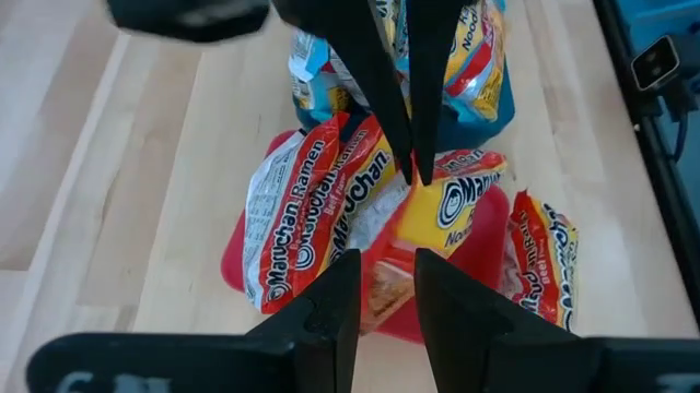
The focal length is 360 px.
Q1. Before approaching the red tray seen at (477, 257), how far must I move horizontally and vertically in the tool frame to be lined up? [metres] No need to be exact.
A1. 0.08 metres right, 0.08 metres down.

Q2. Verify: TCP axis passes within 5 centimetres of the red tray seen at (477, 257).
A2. No.

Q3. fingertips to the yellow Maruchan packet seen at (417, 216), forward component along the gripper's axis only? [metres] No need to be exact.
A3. Around 0.08 metres.

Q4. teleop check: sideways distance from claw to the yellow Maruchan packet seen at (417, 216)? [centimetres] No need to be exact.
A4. 2 centimetres right.

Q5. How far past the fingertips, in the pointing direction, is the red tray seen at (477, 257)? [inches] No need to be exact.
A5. Around 5 inches.

